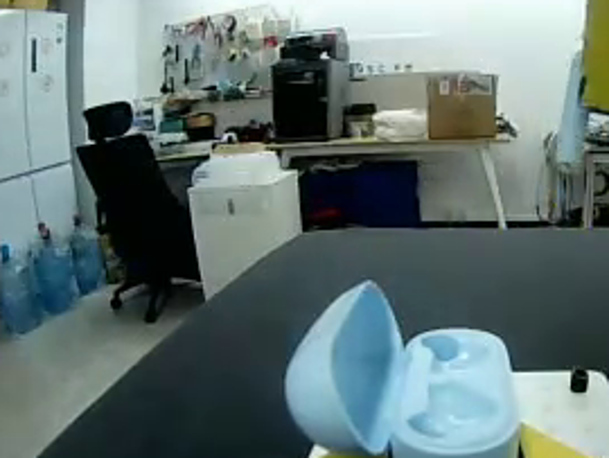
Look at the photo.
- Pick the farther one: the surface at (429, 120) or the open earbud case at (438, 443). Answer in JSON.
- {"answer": "surface at (429, 120)"}
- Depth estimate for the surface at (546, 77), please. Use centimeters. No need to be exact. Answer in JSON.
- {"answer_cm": 258}
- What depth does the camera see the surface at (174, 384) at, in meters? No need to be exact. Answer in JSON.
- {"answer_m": 0.32}
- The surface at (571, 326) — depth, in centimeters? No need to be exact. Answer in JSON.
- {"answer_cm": 32}
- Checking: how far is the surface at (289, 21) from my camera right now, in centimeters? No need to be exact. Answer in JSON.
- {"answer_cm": 312}
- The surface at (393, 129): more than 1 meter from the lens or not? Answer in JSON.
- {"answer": true}
